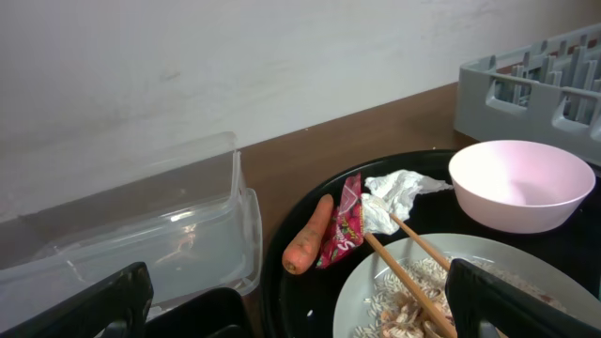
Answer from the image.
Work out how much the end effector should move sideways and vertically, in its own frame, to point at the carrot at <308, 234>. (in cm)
right by 0.8 centimetres / down by 13.0 centimetres
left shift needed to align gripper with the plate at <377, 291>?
no
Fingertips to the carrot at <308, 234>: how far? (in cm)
22.9 centimetres
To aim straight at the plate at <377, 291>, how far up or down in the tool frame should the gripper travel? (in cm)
down by 14.3 centimetres
